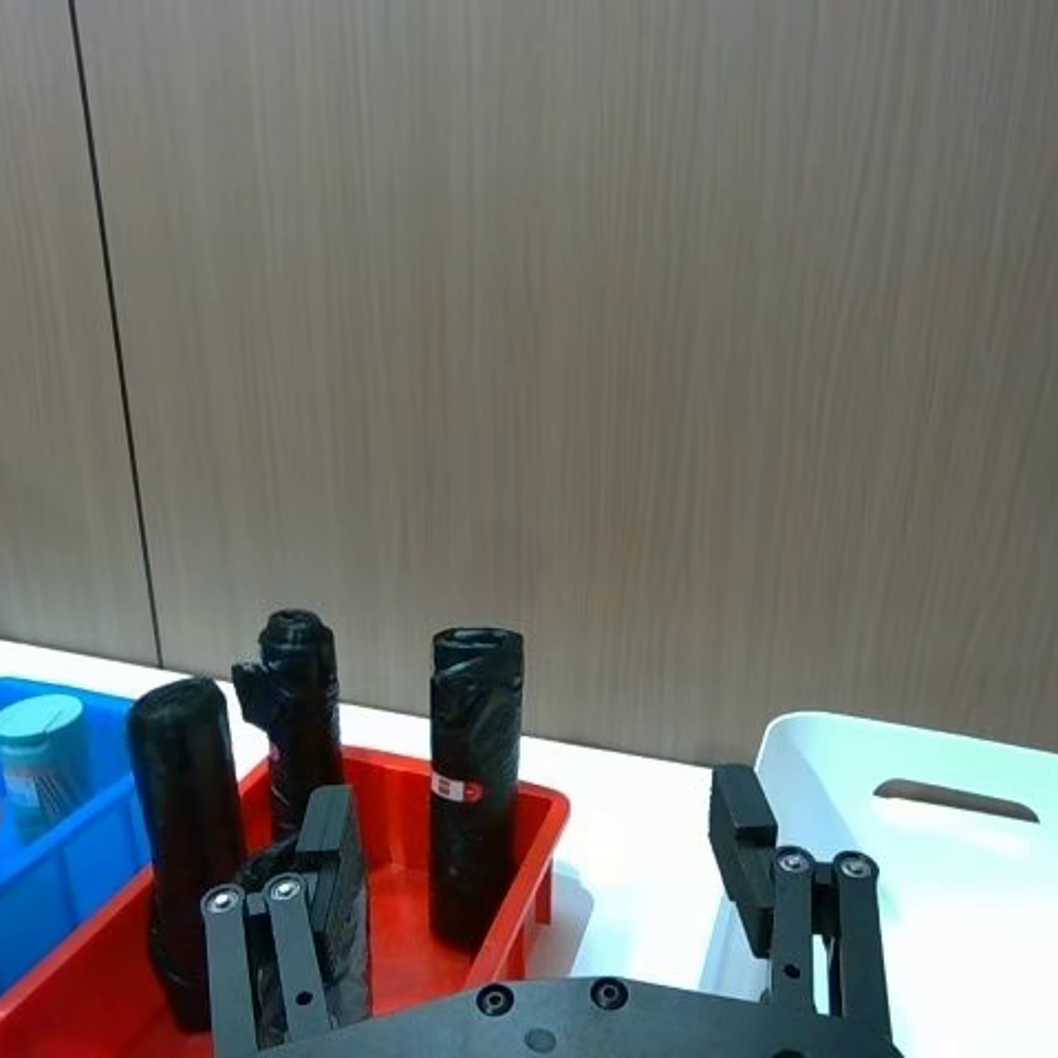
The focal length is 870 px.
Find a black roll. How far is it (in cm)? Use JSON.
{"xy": [477, 684], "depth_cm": 41.5}
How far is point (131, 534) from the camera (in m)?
0.717
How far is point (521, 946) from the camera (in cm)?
41.0
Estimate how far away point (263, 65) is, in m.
0.561
